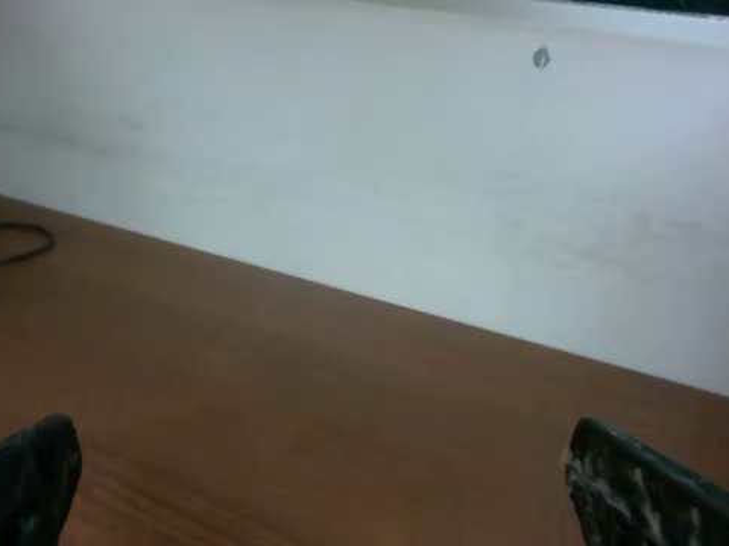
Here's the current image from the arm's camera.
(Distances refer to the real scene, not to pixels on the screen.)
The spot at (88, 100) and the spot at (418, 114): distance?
49.1 centimeters or so.

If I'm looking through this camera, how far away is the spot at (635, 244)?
Roughly 58.7 centimeters.

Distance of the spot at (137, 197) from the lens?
Roughly 74.2 centimeters from the viewpoint.

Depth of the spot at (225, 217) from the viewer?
I'd estimate 71.3 centimeters.

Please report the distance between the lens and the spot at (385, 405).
It's about 50.0 centimeters away.

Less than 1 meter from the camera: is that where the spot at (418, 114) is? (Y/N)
Y.

